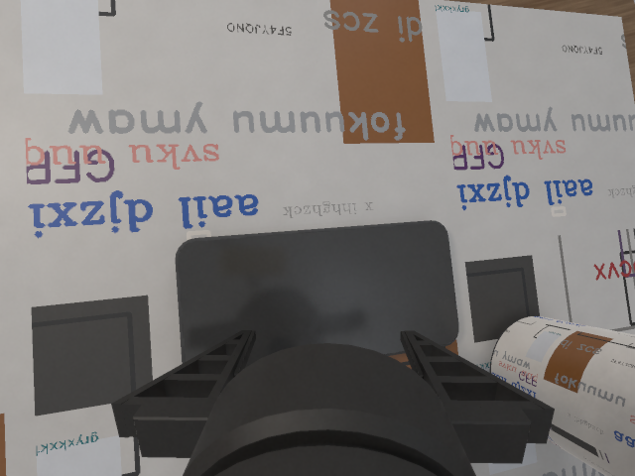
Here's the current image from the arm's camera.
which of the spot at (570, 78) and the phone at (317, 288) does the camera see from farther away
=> the spot at (570, 78)
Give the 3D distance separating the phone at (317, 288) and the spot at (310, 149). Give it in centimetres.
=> around 7.9 centimetres
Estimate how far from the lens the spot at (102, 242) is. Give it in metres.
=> around 0.150 metres
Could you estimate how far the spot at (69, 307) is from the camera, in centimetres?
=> around 14.5 centimetres
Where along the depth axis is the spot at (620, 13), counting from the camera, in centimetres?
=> around 23.3 centimetres
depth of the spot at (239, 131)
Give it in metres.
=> around 0.168 metres
